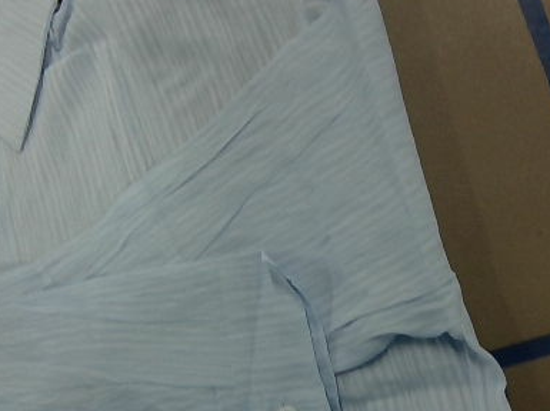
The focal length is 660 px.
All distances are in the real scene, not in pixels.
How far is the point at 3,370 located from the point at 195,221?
6.47 inches

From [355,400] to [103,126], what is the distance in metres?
0.22

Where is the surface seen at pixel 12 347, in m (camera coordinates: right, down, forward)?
(-0.167, 0.091, 0.422)

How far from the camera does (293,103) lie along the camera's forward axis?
0.37 m

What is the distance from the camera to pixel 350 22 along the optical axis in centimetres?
34.9

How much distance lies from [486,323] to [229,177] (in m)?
0.16

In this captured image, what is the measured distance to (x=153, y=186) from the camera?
0.40 metres

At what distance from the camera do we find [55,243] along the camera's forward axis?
41.8 cm

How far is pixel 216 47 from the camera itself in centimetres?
38.9

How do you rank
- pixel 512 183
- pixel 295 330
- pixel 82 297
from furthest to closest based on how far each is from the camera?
pixel 82 297 → pixel 295 330 → pixel 512 183

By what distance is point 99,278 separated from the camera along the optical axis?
404 mm

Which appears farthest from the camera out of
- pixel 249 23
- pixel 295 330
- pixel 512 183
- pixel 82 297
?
pixel 82 297

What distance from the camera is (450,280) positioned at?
32.4cm

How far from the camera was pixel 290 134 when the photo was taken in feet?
1.21

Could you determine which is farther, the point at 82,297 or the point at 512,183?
the point at 82,297

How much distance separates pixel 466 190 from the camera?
1.102 ft

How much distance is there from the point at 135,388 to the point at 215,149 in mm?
149

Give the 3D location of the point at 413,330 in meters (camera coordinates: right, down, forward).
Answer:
(0.069, 0.063, 0.328)

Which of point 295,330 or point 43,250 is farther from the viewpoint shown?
point 43,250

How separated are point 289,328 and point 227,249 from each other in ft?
0.19

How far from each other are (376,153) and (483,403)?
0.449ft

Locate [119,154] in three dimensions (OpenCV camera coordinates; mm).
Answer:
(-95, -31, 407)
